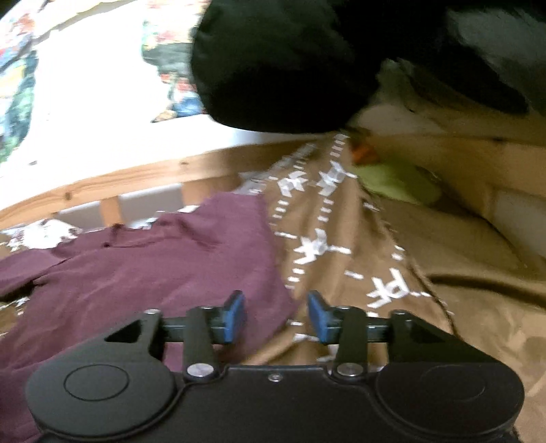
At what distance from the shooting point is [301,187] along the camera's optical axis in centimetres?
30.3

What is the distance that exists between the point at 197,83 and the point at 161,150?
11.22 inches

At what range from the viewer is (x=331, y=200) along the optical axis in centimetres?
24.9

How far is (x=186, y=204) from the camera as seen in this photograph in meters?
0.491

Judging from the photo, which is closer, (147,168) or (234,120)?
(234,120)

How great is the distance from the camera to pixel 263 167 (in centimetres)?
50.1

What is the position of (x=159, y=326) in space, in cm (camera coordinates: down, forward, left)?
(3.3, 8.2, 4.2)

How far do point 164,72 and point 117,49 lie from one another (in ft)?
0.530

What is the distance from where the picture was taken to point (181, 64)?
1.494 ft

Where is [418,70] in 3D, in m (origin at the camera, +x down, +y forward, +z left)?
(-0.194, 0.218, -0.166)

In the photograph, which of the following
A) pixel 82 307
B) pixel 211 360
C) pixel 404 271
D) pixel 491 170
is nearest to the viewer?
pixel 211 360

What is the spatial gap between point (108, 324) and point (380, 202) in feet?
1.063

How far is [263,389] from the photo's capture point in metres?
0.050

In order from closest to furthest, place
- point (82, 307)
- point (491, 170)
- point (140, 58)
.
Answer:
point (491, 170) < point (82, 307) < point (140, 58)

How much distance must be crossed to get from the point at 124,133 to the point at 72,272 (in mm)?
347

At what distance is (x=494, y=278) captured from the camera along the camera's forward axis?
0.471 feet

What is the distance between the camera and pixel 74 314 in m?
0.236

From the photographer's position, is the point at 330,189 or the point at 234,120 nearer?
the point at 330,189

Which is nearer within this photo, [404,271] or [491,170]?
[404,271]

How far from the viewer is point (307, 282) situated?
217 millimetres

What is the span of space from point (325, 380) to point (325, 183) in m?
0.237

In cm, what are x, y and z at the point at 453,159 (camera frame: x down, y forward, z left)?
(-10.1, 26.7, -23.3)

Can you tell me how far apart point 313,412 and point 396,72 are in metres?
0.355
